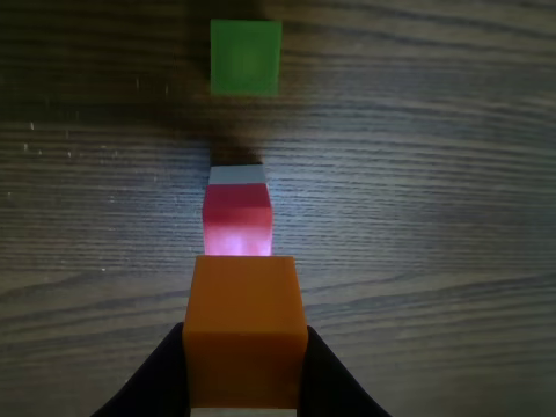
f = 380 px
| the red cube @ (238,220) distance from lens | 133 mm |
| the orange cube @ (246,313) distance from lens | 81 mm |
| the wood counter @ (14,232) distance from lens | 178 mm |
| the green cube @ (246,55) distance from lens | 139 mm |
| point (103,352) distance from lens | 214 mm |
